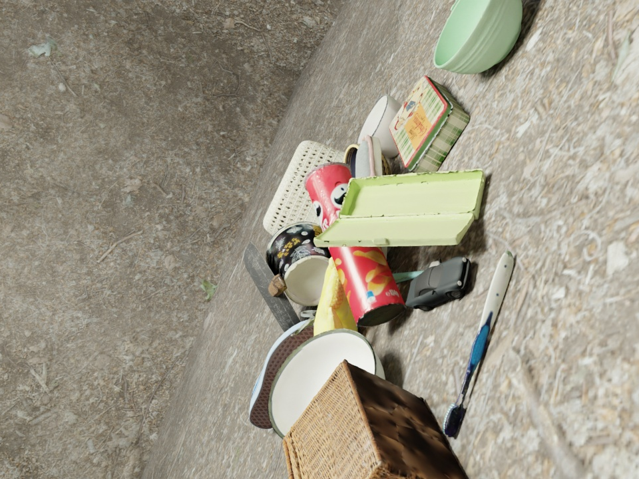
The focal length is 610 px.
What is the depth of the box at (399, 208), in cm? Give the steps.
Opposite edges: (314, 241), (483, 172)
True size: about 22.1 cm
Apparent size = sqrt((483 - 314)^2 + (241 - 172)^2) = 183 px
Depth = focal length * true size / apparent size = 610 * 22.1 / 183 = 73.7 cm
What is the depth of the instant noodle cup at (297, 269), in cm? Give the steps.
Opposite edges: (302, 221), (303, 306)
True size: about 15.6 cm
Apparent size = sqrt((303 - 302)^2 + (306 - 221)^2) = 85 px
Depth = focal length * true size / apparent size = 610 * 15.6 / 85 = 112.0 cm
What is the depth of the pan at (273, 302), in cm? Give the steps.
Opposite edges: (246, 247), (292, 326)
True size: about 15.8 cm
Apparent size = sqrt((292 - 246)^2 + (326 - 247)^2) = 91 px
Depth = focal length * true size / apparent size = 610 * 15.8 / 91 = 105.9 cm
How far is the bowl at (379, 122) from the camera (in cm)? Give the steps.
Opposite edges: (387, 94), (387, 157)
True size: about 11.5 cm
Apparent size = 157 - 94 = 63 px
Depth = focal length * true size / apparent size = 610 * 11.5 / 63 = 111.3 cm
